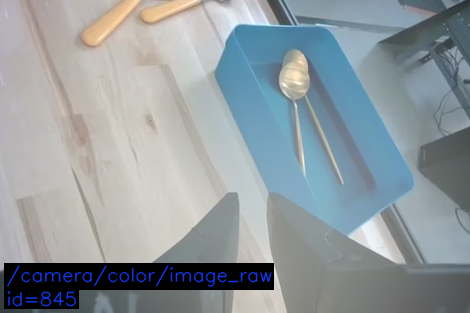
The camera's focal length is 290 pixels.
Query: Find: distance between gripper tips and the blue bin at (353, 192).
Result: Approx. 34.1 centimetres
